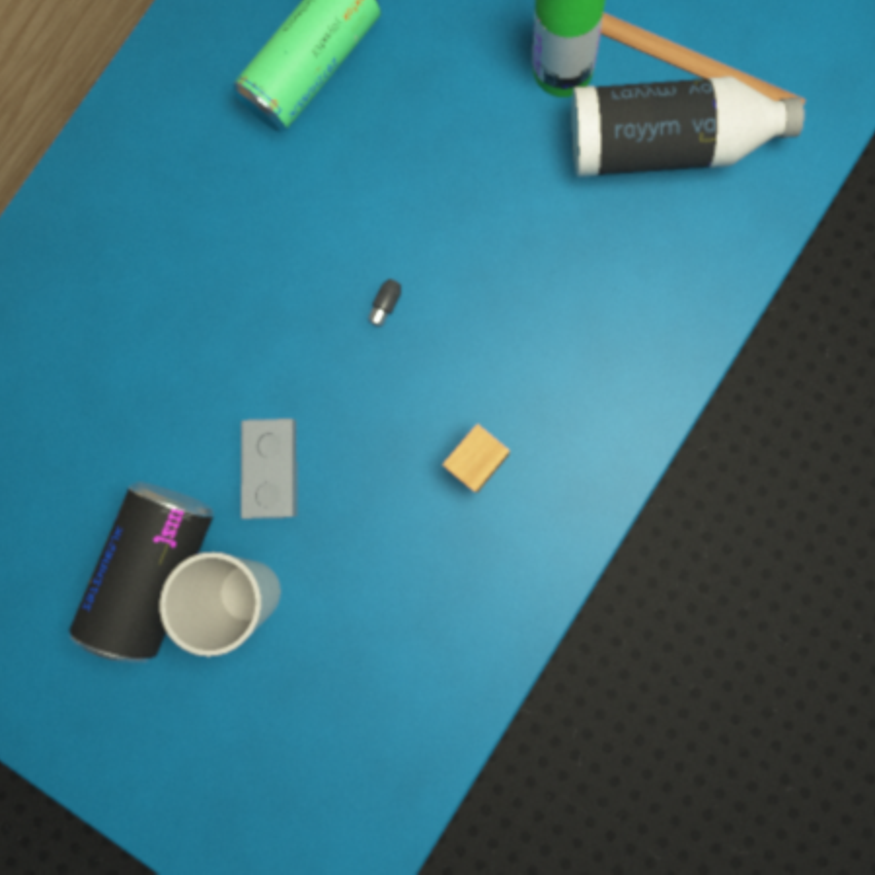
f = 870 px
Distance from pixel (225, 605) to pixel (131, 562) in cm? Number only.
9
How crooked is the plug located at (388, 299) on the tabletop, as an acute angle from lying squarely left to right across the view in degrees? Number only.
64
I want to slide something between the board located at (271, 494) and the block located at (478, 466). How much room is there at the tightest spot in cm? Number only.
12
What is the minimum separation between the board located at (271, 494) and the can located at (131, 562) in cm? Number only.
2
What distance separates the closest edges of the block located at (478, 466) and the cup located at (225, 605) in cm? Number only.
15
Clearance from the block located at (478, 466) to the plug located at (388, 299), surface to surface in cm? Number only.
11
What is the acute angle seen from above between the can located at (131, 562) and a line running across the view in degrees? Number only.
69
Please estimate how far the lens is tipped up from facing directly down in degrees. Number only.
7
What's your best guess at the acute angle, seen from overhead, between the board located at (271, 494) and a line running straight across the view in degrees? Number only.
89
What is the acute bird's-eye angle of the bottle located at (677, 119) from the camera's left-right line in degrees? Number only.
3
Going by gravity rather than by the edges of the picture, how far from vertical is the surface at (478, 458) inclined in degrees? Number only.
90
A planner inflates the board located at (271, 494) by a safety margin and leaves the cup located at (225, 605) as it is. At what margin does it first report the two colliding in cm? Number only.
3
